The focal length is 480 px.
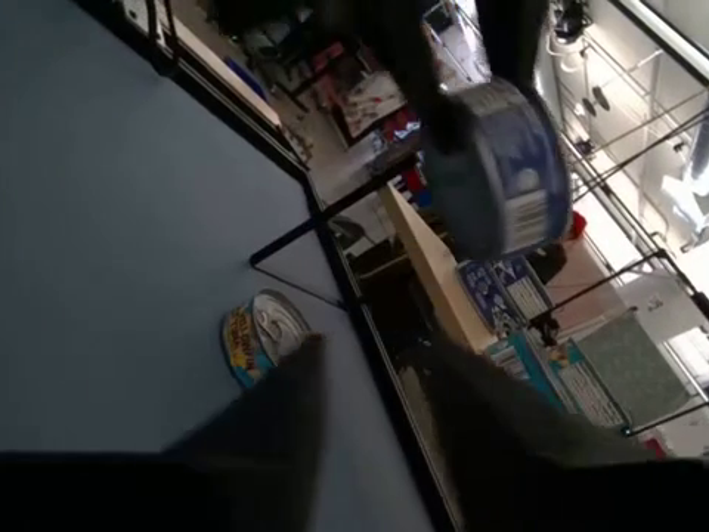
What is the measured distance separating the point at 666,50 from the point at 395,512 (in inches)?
167.95

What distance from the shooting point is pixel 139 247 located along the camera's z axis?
1.025 ft

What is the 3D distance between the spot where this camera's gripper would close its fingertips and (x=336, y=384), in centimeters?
37.0

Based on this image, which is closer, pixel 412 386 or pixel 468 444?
pixel 468 444

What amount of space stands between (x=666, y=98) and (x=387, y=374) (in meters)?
4.409

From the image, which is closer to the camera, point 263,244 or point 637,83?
point 263,244

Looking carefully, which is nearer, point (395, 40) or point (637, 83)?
point (395, 40)

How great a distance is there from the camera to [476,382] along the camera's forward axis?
0.079 m

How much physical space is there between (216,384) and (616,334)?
13.714 ft

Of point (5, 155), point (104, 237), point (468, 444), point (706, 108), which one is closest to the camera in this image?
point (468, 444)

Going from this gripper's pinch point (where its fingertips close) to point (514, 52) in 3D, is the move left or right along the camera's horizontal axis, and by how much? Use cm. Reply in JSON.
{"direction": "right", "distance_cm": 6.1}

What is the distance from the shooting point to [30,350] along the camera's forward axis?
0.207 m

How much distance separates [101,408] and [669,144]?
4.817 meters

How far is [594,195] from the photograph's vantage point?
4.505 m

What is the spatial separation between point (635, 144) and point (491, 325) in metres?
4.603

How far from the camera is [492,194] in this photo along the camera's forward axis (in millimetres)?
185

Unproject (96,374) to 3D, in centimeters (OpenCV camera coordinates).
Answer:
(-12.9, 5.4, 23.2)

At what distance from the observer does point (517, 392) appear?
3.00 inches

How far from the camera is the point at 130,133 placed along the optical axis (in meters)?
0.377

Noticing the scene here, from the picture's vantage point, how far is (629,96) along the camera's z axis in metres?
4.231

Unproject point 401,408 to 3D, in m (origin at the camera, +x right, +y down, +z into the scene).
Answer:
(0.052, 0.163, 0.551)

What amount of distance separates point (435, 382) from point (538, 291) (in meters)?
0.394

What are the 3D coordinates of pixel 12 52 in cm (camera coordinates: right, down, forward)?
(-22.4, -14.0, 30.1)

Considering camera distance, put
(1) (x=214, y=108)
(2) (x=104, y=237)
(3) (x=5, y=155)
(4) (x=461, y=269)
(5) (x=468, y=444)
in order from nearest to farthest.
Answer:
(5) (x=468, y=444) → (3) (x=5, y=155) → (2) (x=104, y=237) → (4) (x=461, y=269) → (1) (x=214, y=108)

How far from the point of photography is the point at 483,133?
0.602 feet

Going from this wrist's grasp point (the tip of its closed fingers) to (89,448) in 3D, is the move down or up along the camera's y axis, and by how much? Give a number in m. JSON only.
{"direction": "down", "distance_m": 0.063}

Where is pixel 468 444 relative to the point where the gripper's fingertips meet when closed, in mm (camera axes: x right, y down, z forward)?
(14, 10, -30)
